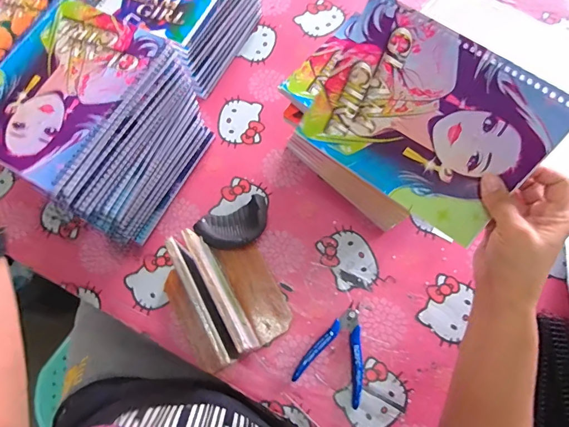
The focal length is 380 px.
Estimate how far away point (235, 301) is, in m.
0.396
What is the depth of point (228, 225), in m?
0.515
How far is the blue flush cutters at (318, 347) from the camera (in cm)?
48.3
